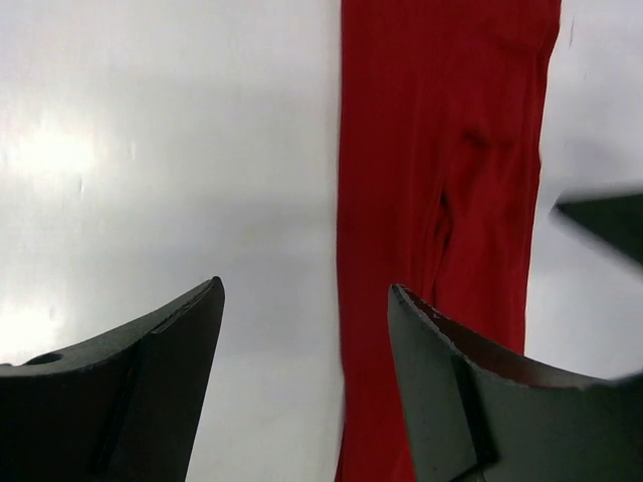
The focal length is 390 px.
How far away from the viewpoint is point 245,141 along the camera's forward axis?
0.269 metres

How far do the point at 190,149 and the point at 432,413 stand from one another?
22.2cm

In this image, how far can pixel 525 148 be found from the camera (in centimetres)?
37.3

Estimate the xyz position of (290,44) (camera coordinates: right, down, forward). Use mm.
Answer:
(-20, -139, 274)

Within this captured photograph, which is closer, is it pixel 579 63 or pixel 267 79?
pixel 267 79

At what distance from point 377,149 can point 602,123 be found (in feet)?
1.016

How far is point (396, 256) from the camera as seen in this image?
0.323 meters

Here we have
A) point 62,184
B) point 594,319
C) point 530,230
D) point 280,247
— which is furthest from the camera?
point 594,319

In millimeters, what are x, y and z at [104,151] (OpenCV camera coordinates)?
(-129, -55, 233)

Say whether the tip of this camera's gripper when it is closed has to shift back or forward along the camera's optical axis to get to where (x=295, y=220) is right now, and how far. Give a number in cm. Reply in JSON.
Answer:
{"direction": "forward", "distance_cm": 14.2}

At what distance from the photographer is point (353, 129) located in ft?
0.975

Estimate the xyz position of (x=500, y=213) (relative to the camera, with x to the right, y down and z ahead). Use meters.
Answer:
(0.172, -0.029, 0.372)

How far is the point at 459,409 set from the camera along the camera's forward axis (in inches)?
2.84

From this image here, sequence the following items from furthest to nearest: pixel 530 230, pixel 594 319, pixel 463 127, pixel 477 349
pixel 594 319 → pixel 530 230 → pixel 463 127 → pixel 477 349

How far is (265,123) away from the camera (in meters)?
0.273

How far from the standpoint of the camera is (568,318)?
454 mm

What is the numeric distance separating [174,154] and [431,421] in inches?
8.75

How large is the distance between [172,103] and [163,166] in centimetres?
3.9

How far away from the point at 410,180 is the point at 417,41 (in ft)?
0.360

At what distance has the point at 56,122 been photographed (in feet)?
0.726

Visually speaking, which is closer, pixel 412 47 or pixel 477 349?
pixel 477 349

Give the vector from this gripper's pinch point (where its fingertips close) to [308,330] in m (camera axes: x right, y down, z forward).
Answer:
(-0.003, 0.051, 0.159)

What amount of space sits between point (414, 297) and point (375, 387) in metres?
0.232

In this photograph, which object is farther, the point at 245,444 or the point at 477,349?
the point at 245,444

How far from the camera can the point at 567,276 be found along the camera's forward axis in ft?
1.453

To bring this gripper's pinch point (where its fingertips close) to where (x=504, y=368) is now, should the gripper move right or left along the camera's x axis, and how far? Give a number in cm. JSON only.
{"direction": "right", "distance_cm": 4.0}

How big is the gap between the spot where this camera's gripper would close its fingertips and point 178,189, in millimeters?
145
